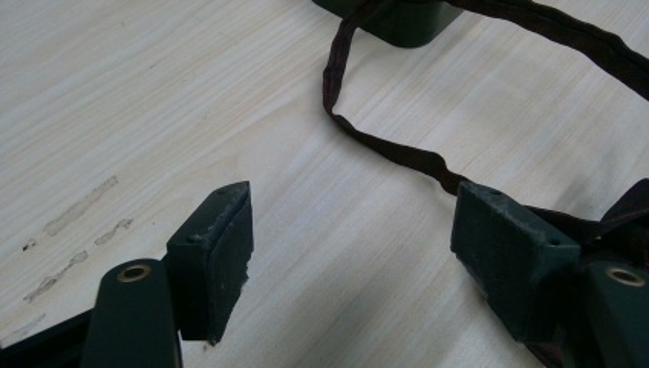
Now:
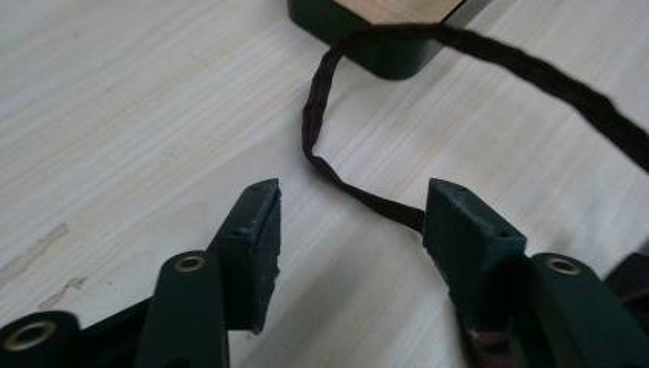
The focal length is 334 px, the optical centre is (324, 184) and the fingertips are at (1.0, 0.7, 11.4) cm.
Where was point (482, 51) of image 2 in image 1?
[490, 5]
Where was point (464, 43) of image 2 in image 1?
[472, 0]
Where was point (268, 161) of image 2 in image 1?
[292, 121]
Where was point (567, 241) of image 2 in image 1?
[583, 185]
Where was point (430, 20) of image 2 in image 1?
out of view
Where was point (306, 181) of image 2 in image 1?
[327, 136]
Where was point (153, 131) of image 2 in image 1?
[190, 98]
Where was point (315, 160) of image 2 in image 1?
[335, 117]
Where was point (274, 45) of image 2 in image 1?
[297, 22]
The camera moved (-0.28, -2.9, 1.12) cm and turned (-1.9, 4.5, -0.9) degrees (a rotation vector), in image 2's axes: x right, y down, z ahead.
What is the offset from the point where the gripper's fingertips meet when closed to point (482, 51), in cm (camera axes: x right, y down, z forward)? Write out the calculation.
In image 1: (490, 5)
Lens distortion: small
Without the rotation = (490, 5) rotated by (1.9, -4.5, 0.9) degrees = (464, 0)
Parallax in y = 0 - 51 = -51 px
Pixels from centre = 0 - 184 = -184 px
Depth = (focal length × move down - pixels from centre × move ahead) / parallax = (334 × (-2.9) - (-184) × 1.12) / (-51) = (-968.6 - (-206.08)) / (-51) = -762.52 / (-51) = 15.0 cm
Right of the camera = (x - centre x) × depth / focal length = (482 - 324) × 15.0 / 334 = 7.1 cm
Down from the camera = (y - centre y) × depth / focal length = (51 - 184) × 15.0 / 334 = -6.0 cm
From the fingertips = (right, down, depth) - fingertips = (7.1, -6.0, 15.0) - (1.0, 0.7, 11.4) = (6.1, -6.7, 3.6) cm
Is that point where the fingertips would close? no
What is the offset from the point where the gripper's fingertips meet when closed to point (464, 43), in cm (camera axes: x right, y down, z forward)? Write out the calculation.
In image 1: (472, 0)
Lens distortion: small
Without the rotation = (472, 0) rotated by (1.9, -4.5, 0.9) degrees = (447, -6)
Parallax in y = -6 - 43 = -49 px
Pixels from centre = -6 - 184 = -190 px
Depth = (focal length × move down - pixels from centre × move ahead) / parallax = (334 × (-2.9) - (-190) × 1.12) / (-49) = (-968.6 - (-212.8)) / (-49) = -755.8 / (-49) = 15.4 cm
Right of the camera = (x - centre x) × depth / focal length = (464 - 324) × 15.4 / 334 = 6.5 cm
Down from the camera = (y - centre y) × depth / focal length = (43 - 184) × 15.4 / 334 = -6.5 cm
From the fingertips = (right, down, depth) - fingertips = (6.5, -6.5, 15.4) - (1.0, 0.7, 11.4) = (5.5, -7.2, 4.0) cm
Is that point where the fingertips would close? no
